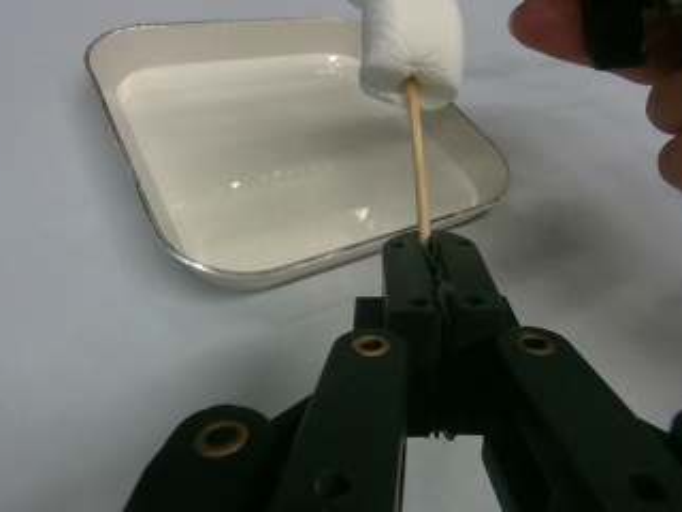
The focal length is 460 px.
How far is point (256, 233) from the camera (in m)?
0.176
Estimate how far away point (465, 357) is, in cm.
7.9
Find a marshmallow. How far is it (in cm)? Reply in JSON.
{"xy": [410, 48], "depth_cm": 12.1}
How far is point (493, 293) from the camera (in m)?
0.082
